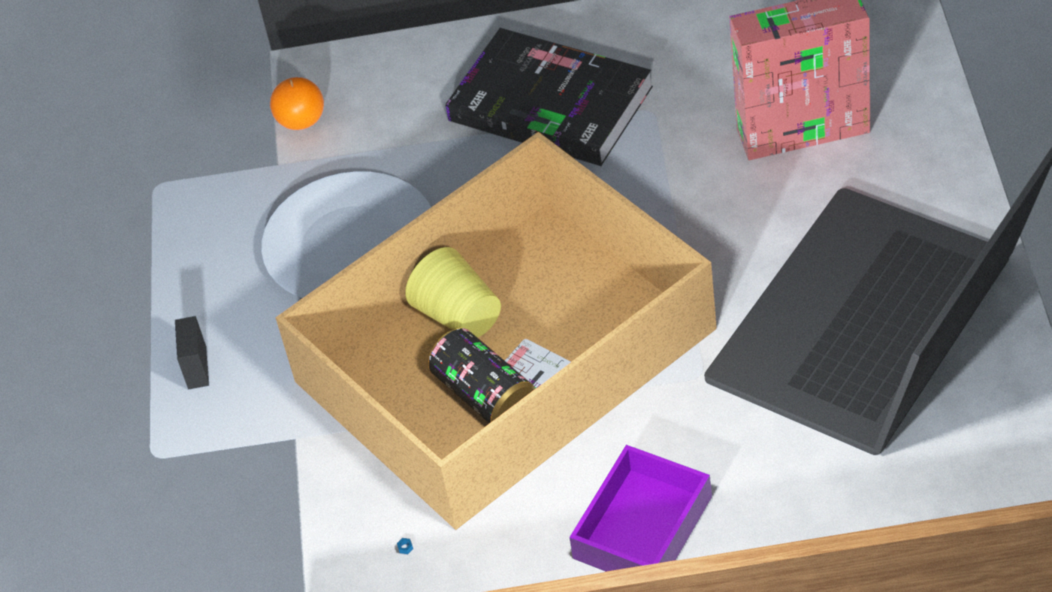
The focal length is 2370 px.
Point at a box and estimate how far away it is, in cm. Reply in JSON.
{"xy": [191, 352], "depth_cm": 276.4}
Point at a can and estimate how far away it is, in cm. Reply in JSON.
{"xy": [477, 374], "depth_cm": 268.6}
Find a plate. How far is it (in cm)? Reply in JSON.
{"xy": [335, 226], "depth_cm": 294.4}
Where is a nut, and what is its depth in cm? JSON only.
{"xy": [403, 542], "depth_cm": 262.5}
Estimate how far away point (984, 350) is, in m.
2.71
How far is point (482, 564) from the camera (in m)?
2.60
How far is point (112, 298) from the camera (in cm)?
413.3
